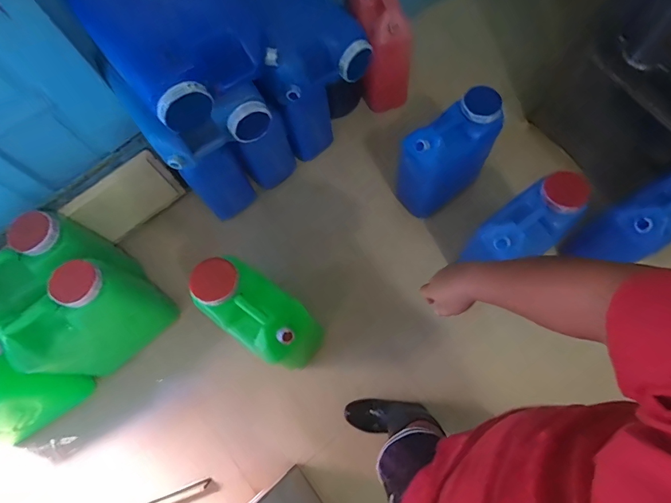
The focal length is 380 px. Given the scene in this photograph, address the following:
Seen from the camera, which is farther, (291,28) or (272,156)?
(272,156)

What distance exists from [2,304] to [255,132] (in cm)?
83.6

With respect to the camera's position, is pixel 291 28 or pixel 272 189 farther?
pixel 272 189

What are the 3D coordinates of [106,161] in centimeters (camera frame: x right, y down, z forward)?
(-71.7, -28.6, 128.2)

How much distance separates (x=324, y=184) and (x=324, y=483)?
102.8 centimetres

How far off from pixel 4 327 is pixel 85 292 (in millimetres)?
180

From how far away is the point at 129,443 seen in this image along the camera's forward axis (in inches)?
51.65

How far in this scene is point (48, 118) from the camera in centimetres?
106.2

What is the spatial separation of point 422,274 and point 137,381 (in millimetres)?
1047

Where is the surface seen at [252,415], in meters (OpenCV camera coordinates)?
(-0.281, 0.572, 1.371)

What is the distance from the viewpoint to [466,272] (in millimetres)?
572

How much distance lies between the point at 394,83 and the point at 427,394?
3.892 feet

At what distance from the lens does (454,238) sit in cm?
126.3

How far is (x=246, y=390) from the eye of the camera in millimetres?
1408

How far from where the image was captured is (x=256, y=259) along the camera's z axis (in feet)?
5.117

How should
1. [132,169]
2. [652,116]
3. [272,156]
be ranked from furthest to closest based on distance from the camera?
[272,156]
[132,169]
[652,116]

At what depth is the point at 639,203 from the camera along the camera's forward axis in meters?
1.116

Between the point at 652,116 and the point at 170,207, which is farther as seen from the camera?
the point at 170,207

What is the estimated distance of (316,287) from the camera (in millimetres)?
1526

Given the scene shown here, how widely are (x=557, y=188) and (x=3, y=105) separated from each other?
1402mm

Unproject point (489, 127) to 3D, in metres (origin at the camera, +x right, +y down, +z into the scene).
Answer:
(0.486, -0.388, 1.168)

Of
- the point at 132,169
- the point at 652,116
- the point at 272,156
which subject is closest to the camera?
the point at 652,116

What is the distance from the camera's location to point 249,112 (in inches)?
41.30
